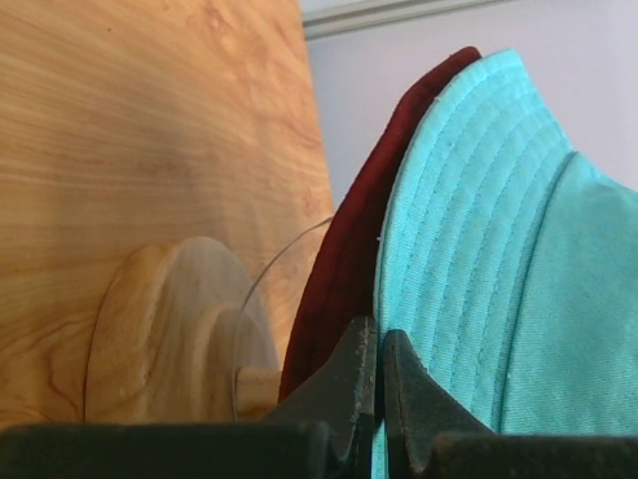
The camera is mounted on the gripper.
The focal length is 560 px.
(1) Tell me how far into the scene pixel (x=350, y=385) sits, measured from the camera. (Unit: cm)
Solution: That's 9.8cm.
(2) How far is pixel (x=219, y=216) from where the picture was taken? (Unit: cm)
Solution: Its depth is about 34.0cm.
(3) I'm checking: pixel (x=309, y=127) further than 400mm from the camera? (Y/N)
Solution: Y
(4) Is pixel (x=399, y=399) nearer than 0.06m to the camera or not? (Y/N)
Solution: N
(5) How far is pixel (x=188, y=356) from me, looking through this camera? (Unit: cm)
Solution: Looks like 22.1cm.
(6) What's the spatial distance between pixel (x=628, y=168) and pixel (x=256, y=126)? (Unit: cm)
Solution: ~58.5cm
